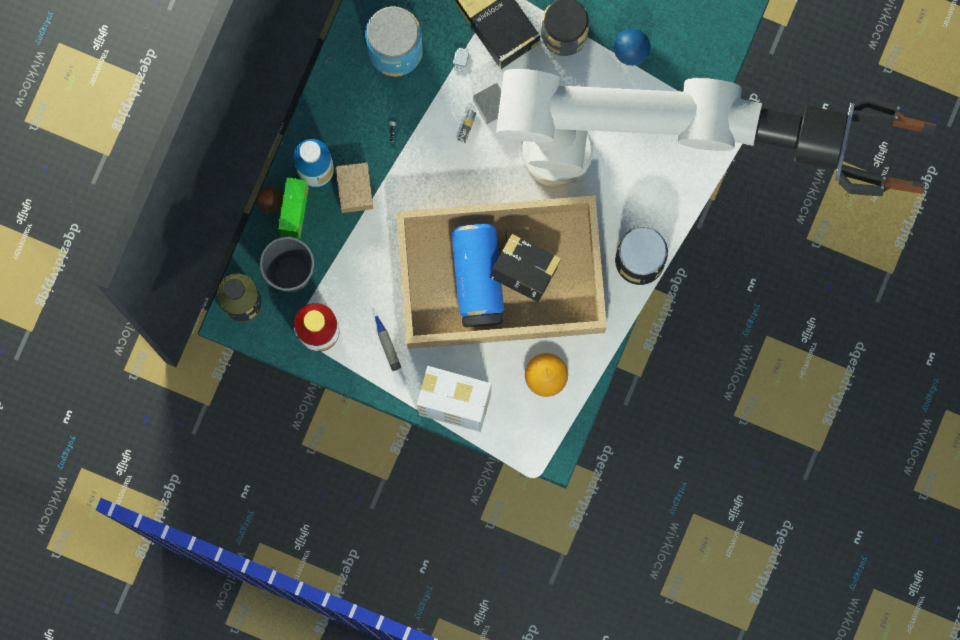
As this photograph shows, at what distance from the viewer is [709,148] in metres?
4.878

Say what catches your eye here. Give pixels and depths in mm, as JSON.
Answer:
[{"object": "box", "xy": [525, 268], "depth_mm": 5069}, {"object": "plug", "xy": [460, 59], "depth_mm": 5183}]

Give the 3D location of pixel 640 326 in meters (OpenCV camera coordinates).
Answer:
(0.282, 0.011, 5.954)

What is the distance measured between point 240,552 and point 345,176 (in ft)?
3.344

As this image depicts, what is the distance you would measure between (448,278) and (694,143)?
1.639ft

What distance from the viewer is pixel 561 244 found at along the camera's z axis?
515.5cm

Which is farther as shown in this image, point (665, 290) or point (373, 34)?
point (665, 290)

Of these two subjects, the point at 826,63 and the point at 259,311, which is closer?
the point at 259,311

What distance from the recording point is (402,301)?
5.149 metres

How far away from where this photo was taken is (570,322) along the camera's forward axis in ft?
16.867

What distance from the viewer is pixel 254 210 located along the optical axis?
5168 mm

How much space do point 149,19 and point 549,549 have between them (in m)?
1.178

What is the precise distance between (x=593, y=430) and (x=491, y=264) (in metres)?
0.908

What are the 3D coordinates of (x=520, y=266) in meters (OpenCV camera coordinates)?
(0.061, -0.080, 5.069)

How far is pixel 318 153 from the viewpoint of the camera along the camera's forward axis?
5.003m

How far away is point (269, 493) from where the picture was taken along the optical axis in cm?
592.2

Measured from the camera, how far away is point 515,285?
199.50 inches
